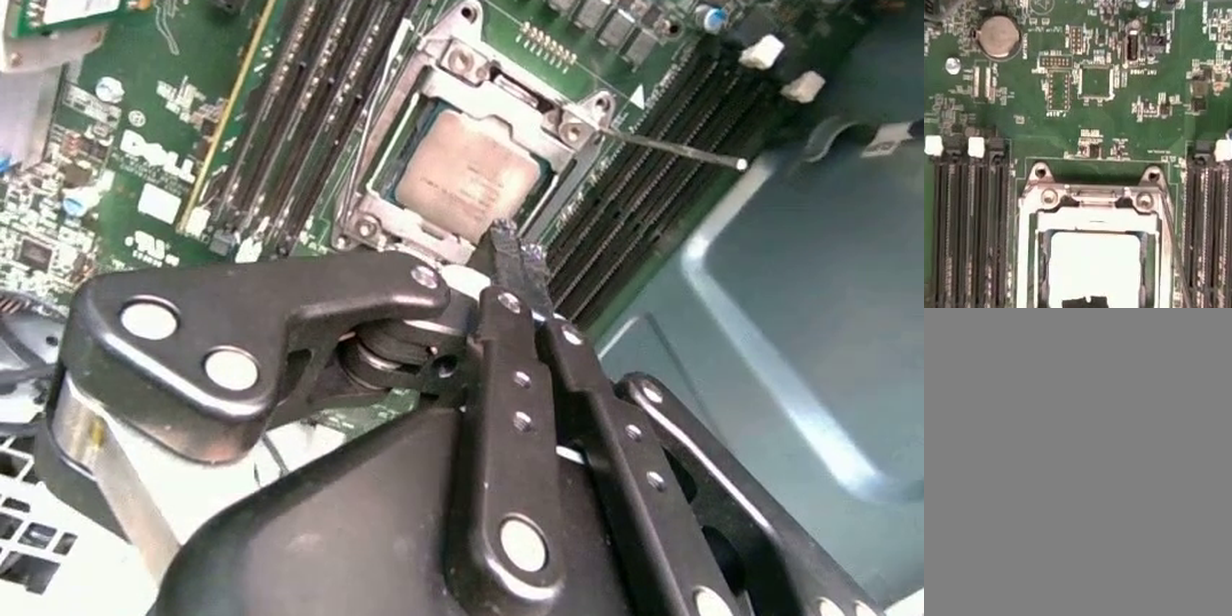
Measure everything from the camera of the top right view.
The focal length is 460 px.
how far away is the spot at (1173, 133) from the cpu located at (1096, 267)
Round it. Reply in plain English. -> The vector from the cpu located at (1096, 267) to the spot at (1173, 133) has a length of 0.07 m.
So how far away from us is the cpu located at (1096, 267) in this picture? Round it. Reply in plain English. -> The range from the camera to the cpu located at (1096, 267) is 0.22 m.
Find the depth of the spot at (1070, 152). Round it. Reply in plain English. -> The spot at (1070, 152) lies at roughly 0.23 m from the camera.
